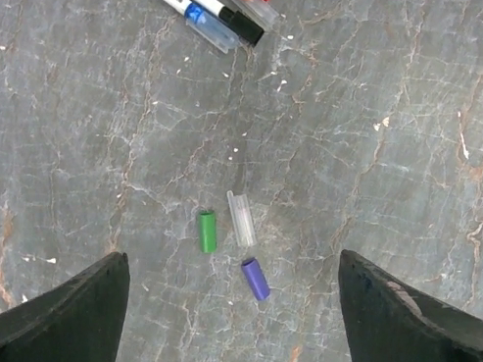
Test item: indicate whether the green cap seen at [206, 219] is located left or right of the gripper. I'm going with left.
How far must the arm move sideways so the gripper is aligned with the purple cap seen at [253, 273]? For the purple cap seen at [253, 273]: 1.4 centimeters to the right.
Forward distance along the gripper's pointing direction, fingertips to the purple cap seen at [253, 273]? Close to 8.6 centimeters.
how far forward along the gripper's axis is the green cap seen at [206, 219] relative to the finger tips 11.8 centimeters more.
